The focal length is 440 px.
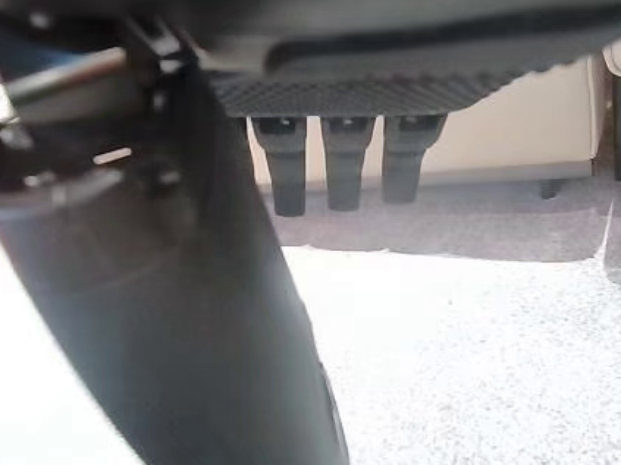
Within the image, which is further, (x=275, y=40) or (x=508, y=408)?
(x=508, y=408)

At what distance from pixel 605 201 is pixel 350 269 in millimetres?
374

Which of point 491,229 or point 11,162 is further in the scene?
point 491,229

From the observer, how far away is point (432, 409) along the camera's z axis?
47.2 centimetres

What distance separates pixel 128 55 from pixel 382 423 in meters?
0.500

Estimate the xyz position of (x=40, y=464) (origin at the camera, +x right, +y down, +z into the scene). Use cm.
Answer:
(-42.0, 36.0, 67.7)

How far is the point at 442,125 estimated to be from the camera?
0.368 feet

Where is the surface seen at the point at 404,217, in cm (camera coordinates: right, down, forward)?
(16.5, -2.6, 78.0)

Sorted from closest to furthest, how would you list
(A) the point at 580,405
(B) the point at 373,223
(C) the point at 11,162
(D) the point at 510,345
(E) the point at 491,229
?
(C) the point at 11,162, (A) the point at 580,405, (D) the point at 510,345, (E) the point at 491,229, (B) the point at 373,223

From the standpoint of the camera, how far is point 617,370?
0.425 metres

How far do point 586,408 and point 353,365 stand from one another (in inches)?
10.02

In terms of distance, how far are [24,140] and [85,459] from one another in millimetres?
744

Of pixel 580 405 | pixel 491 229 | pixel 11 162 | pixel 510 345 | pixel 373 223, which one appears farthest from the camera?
pixel 373 223

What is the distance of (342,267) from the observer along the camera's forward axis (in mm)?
741

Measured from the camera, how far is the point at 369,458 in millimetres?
458

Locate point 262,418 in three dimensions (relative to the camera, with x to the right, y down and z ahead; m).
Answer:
(-0.007, 0.028, 0.067)

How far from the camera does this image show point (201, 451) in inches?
2.58

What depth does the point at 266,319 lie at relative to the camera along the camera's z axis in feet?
0.209

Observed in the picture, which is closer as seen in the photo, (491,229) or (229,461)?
(229,461)

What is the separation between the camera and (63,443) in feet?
2.265

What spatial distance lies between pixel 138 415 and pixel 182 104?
0.142 ft

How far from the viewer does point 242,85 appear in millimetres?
64

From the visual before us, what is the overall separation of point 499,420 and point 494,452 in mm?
33
